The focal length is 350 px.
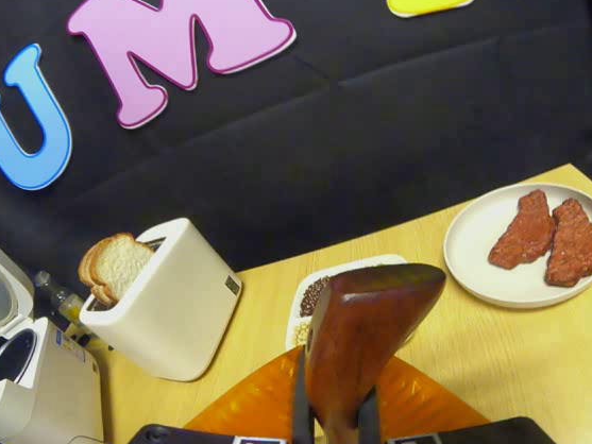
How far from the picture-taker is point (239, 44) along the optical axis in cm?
46.3

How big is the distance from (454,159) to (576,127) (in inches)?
11.24

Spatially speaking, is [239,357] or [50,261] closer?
[239,357]

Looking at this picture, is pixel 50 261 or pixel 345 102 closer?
pixel 345 102

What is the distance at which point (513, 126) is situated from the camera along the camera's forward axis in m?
0.494

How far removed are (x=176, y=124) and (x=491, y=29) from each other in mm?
566

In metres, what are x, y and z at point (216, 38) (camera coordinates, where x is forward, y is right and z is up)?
(0.459, -0.134, 0.323)

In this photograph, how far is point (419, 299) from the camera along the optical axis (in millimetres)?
75

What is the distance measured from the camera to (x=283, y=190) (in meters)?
0.608

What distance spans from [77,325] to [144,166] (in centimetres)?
41.7

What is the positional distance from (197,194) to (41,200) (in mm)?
444

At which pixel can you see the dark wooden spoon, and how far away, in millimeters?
(364, 322), 75 millimeters

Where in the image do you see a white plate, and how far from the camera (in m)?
(479, 253), 0.356 m

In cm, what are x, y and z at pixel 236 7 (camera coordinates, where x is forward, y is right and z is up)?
(42.6, -10.2, 37.0)

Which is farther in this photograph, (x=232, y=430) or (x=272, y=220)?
(x=272, y=220)

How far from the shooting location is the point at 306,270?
1.676 ft

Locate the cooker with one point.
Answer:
(37, 392)

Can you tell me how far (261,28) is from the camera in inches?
17.53

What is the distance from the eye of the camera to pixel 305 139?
54.9 centimetres

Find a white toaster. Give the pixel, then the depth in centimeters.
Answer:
[175,316], 40.0 centimeters

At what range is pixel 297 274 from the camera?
516mm
